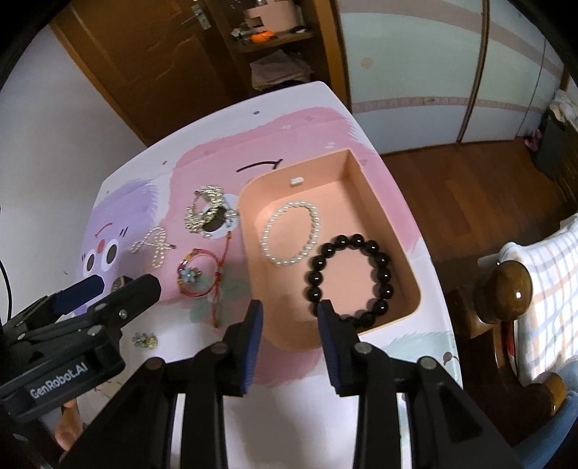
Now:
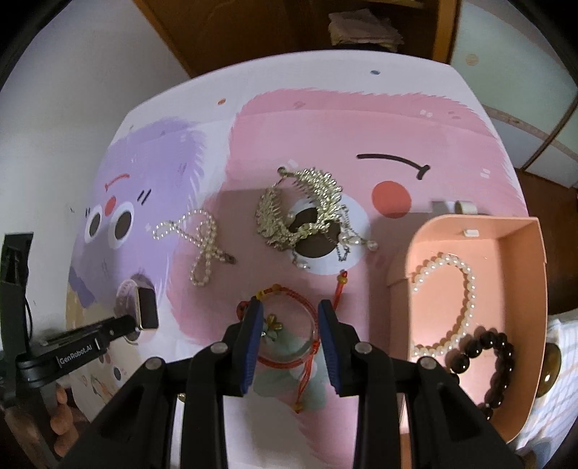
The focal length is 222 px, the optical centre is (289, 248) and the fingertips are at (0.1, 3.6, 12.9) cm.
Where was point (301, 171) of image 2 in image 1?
[204, 188]
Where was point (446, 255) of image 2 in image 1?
[290, 202]
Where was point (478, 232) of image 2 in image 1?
[302, 178]
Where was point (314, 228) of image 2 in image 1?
[209, 214]
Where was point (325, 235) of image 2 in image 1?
[217, 216]
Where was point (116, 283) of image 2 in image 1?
[108, 289]
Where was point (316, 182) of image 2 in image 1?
[209, 190]
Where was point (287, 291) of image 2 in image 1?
[200, 251]
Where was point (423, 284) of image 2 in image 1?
[274, 224]
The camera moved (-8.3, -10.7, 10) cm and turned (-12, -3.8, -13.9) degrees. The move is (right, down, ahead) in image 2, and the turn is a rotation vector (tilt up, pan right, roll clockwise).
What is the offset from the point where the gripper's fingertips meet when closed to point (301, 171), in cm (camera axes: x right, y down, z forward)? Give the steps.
Same point in image 1: (204, 188)
Lens distortion: too large to triangulate
Depth by eye ≈ 17.7 cm
Right of the camera ≈ 1.0 cm
Down from the camera ≈ -6.4 cm
From the fingertips = (right, down, depth) - fingertips = (1.0, -6.4, 17.7) - (0.1, 3.6, 12.9) = (0.9, -10.0, 4.8) cm
Is that point where the fingertips would close? no
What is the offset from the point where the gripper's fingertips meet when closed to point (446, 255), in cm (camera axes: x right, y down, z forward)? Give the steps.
Same point in image 1: (290, 202)
Lens distortion: too large to triangulate
Depth by eye ≈ 13.8 cm
Right of the camera ≈ 12.0 cm
Down from the camera ≈ 0.6 cm
From the fingertips = (right, down, depth) - fingertips = (12.0, 0.6, 13.8) - (0.1, 3.6, 12.9) = (11.9, -3.0, 0.9) cm
Is that point where the fingertips would close? no
